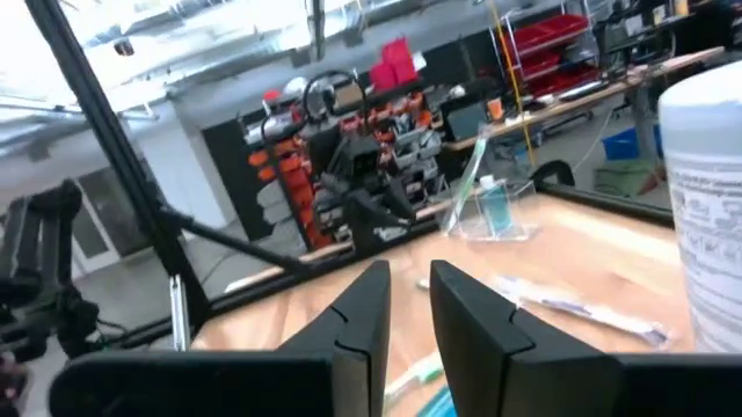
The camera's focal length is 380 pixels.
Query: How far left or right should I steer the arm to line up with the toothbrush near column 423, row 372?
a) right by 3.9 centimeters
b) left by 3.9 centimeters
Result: a
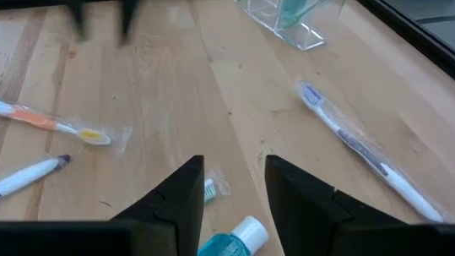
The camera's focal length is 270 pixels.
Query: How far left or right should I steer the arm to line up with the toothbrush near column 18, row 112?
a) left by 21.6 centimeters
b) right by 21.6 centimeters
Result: a
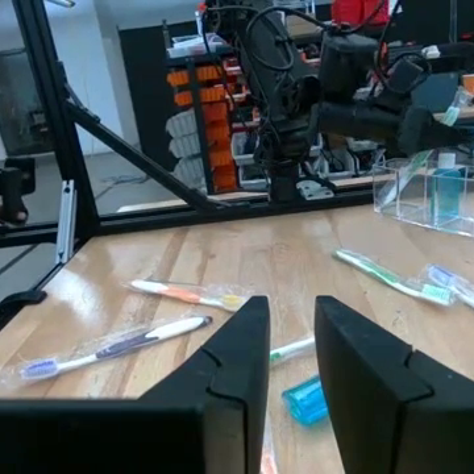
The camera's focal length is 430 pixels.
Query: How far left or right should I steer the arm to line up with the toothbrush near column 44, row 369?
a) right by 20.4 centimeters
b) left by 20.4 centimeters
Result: b
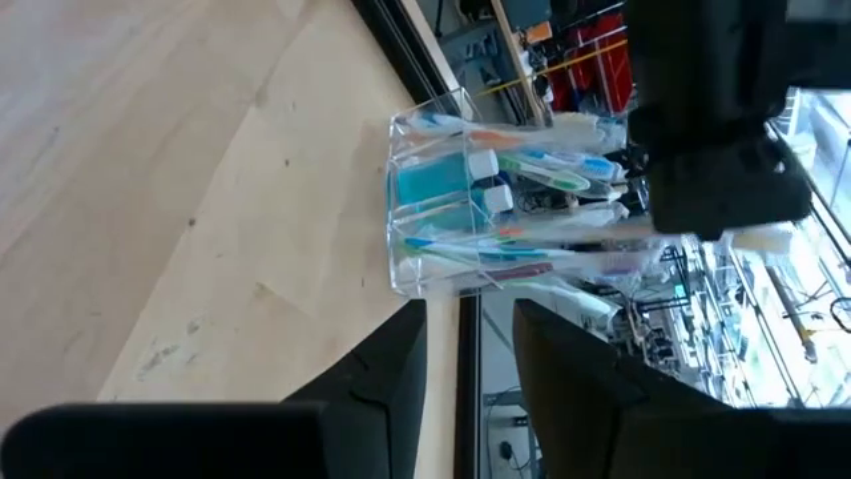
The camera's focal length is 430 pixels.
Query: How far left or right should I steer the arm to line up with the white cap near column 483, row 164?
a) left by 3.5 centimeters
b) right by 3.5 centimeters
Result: b
